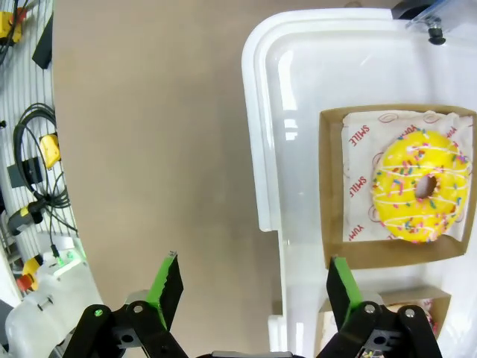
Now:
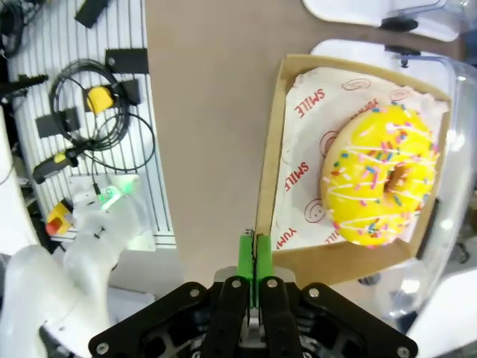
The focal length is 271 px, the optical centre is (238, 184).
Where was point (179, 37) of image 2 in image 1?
[79, 64]
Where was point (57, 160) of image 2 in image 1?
[22, 214]
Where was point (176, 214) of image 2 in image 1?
[107, 301]
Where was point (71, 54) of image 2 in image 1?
[32, 97]
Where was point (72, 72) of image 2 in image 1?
[28, 118]
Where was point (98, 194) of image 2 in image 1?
[57, 256]
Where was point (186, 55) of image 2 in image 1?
[86, 87]
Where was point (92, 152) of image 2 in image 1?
[53, 209]
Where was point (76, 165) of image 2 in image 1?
[38, 221]
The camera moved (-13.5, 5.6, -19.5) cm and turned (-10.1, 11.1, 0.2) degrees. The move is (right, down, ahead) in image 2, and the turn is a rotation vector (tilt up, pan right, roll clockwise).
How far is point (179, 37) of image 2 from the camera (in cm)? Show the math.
Match in image 1: (79, 64)
Lens distortion: too large to triangulate
Depth by eye ≈ 38.3 cm
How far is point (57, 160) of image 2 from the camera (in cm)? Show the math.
Match in image 1: (22, 214)
Lens distortion: too large to triangulate
Depth by eye ≈ 59.2 cm
